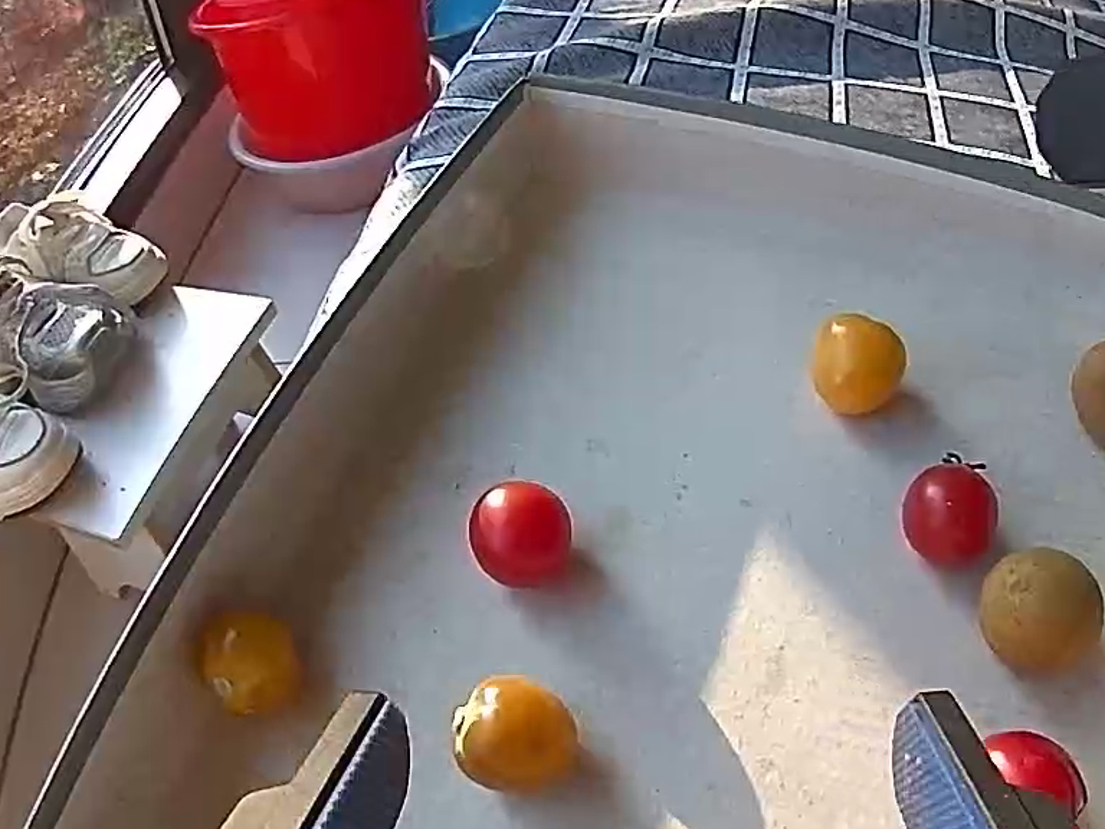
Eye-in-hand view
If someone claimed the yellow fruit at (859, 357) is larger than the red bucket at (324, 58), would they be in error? Yes.
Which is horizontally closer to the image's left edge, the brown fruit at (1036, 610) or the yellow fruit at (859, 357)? The yellow fruit.
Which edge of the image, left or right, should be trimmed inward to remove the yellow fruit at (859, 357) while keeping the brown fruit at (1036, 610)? Left.
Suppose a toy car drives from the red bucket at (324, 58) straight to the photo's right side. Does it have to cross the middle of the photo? Yes.
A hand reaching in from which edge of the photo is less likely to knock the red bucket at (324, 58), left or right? Right.
